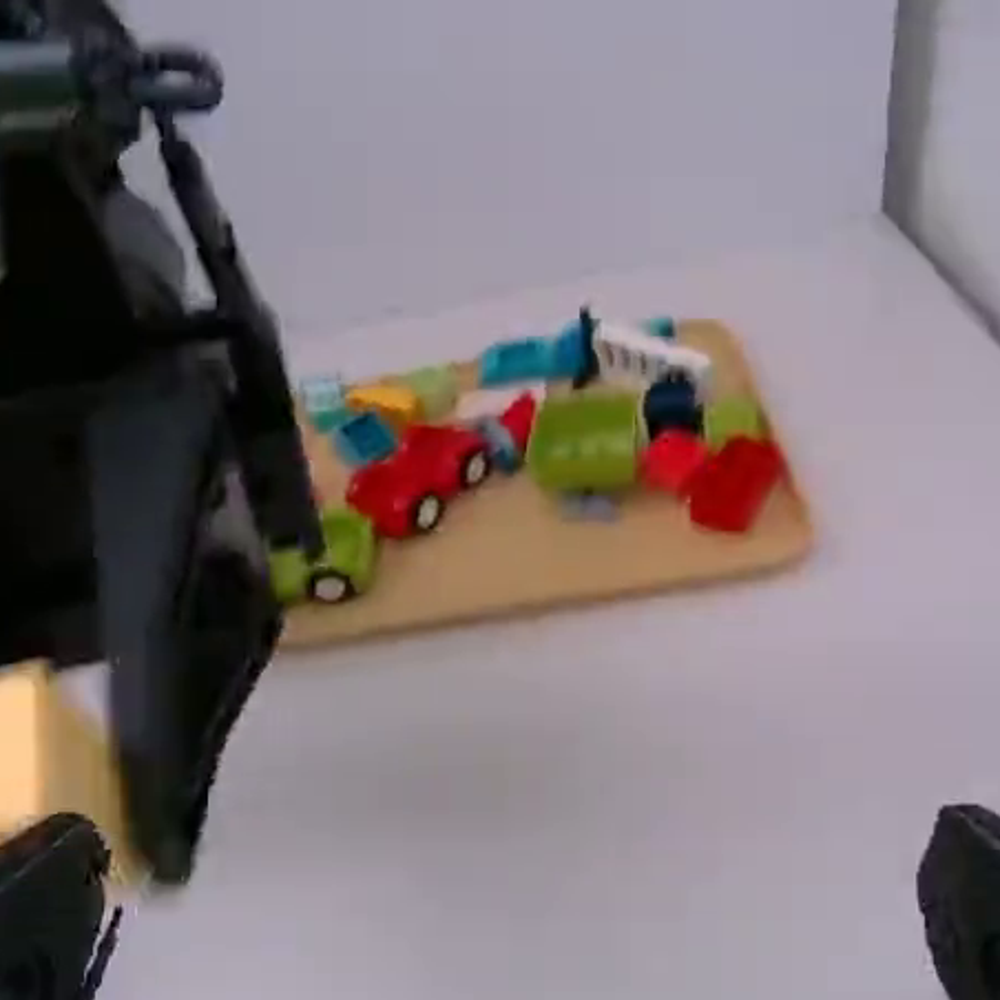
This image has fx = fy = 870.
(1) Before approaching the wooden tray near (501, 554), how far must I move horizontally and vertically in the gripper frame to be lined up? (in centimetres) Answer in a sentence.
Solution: To line the gripper up with the wooden tray near (501, 554) in its own frame, it should move 0.9 cm left and 16.5 cm down.
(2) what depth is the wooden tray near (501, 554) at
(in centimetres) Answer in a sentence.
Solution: Its depth is about 52.8 cm.
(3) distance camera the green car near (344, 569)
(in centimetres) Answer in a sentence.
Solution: The camera is 50.8 cm from the green car near (344, 569).
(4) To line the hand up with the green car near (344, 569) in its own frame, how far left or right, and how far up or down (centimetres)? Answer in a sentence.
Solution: To center the green car near (344, 569) on the tool axis, the gripper moves 10.0 cm left and 16.4 cm down.
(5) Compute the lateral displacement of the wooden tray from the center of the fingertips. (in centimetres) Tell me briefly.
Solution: Something like 0.9 cm left.
